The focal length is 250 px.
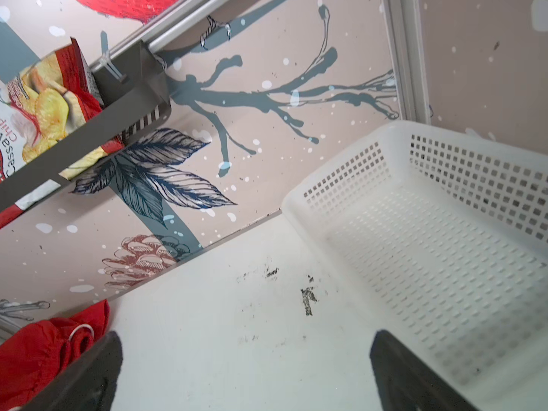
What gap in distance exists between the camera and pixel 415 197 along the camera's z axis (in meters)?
0.473

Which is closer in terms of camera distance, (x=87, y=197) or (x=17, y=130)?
(x=17, y=130)

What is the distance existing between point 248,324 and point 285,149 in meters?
0.348

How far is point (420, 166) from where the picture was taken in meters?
0.461

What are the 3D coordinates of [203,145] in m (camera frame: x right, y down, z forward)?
(-0.157, -0.123, 0.539)

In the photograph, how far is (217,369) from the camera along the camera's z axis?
411 mm

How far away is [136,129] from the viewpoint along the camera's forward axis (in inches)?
14.48

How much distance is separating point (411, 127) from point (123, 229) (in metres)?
0.655

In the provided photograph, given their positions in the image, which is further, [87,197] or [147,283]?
[147,283]

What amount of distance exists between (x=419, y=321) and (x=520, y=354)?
89mm

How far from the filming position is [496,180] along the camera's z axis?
361 mm

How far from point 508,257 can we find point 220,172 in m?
0.496

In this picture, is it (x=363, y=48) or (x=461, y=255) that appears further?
(x=363, y=48)

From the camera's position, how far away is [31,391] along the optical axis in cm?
44.4

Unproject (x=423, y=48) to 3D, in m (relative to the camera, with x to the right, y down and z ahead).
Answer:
(0.260, -0.260, 0.469)

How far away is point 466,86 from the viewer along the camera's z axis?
0.420 metres

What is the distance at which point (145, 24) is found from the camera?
0.373 meters

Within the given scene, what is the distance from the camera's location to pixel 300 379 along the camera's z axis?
35.8 cm

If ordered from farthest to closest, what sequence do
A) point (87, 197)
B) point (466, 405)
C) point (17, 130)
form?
point (87, 197) > point (17, 130) > point (466, 405)

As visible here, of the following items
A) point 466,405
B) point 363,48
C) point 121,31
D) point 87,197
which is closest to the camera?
point 466,405

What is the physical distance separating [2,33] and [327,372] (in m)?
0.703

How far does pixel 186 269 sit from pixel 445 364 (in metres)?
0.507

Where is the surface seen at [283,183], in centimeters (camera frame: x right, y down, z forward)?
(1.8, -5.2, 62.5)
